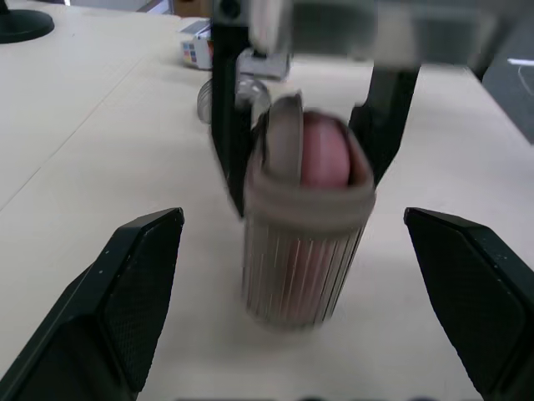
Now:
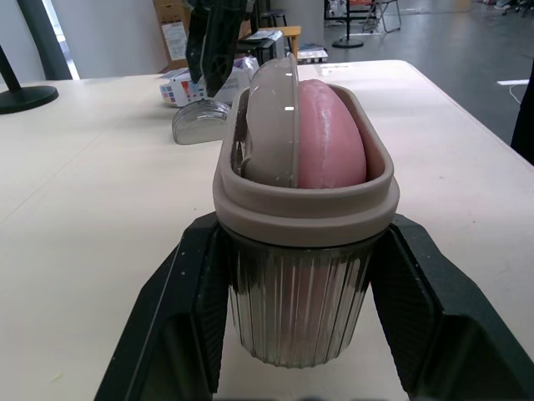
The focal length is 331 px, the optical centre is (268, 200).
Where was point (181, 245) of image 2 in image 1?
on the gripper
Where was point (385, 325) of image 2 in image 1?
on the gripper
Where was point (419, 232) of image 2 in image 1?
on the gripper
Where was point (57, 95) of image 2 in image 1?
[53, 26]
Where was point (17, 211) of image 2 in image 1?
[26, 193]
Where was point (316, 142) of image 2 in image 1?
moved
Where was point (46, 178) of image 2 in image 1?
[54, 148]
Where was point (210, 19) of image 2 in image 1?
out of view
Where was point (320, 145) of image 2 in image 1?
moved
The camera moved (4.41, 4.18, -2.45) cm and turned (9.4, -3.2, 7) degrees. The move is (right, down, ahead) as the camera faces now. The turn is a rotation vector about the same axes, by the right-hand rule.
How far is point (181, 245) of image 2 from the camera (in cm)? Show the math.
In image 1: it moves with the camera, so can't triangulate
Depth by eye ≈ 6.9 cm
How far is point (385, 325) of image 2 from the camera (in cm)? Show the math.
In image 1: it moves with the camera, so can't triangulate
Depth by eye ≈ 7.9 cm
